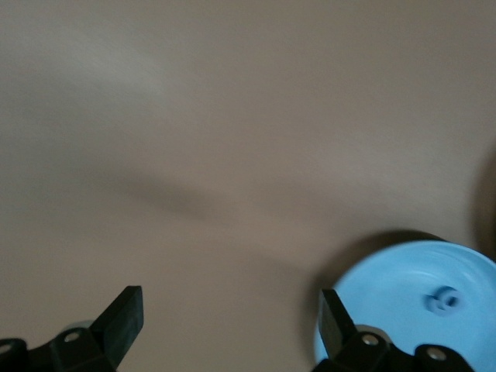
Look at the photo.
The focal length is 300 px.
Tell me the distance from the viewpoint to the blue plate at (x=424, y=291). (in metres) approx. 0.297 m
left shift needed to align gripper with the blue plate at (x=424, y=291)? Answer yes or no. no
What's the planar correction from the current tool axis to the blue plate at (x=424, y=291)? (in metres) right by 0.183 m; down by 0.051 m
